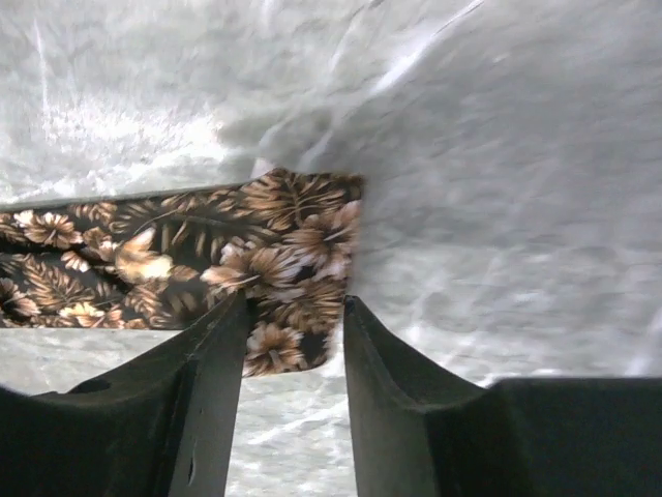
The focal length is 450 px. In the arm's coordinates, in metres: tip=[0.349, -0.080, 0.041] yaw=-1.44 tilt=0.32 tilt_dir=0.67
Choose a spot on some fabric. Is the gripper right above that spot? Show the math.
Fabric: pixel (111, 263)
Spot straight below the gripper: (304, 266)
Offset right in the image ≈ -0.083 m
Offset up in the image ≈ -0.013 m
Image right, in the arm's axes = (cos(yaw), sin(yaw)) = (cos(-1.44), sin(-1.44)) = (0.130, -0.991)
Image up, in the arm's axes = (-sin(yaw), cos(yaw)) = (0.991, 0.130)
Move = offset right * image right + offset up * image up = -0.083 * (0.130, -0.991) + (-0.013) * (0.991, 0.130) = (-0.024, 0.081) m
Target = tip + move = (0.349, -0.080) + (-0.024, 0.081) = (0.325, 0.001) m
Length of the move = sqrt((-0.024)^2 + 0.081^2) = 0.084 m
Lined up (within 0.02 m)? 0.084 >= 0.02, so no
